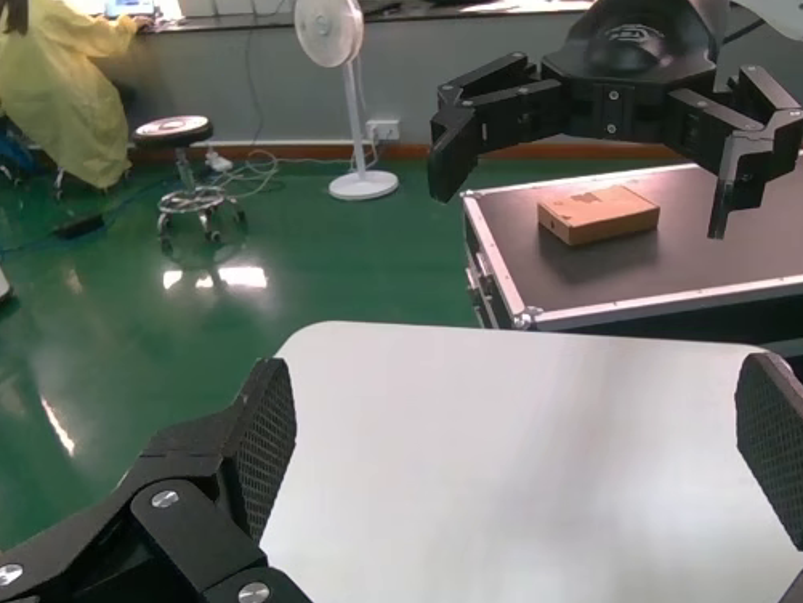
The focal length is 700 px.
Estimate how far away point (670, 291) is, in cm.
141.9
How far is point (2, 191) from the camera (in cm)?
342.9
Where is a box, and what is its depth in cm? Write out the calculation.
Position in the image: (589, 217)
Edge pixels: (543, 227), (650, 203)
Span in pixels = √((650 - 543)² + (227 - 203)²) = 110 px
True span ≈ 26.7 cm
Distance from the camera = focal length · true span / span in pixels = 700 · 26.7 / 110 = 169.9 cm
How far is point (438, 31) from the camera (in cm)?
346.7
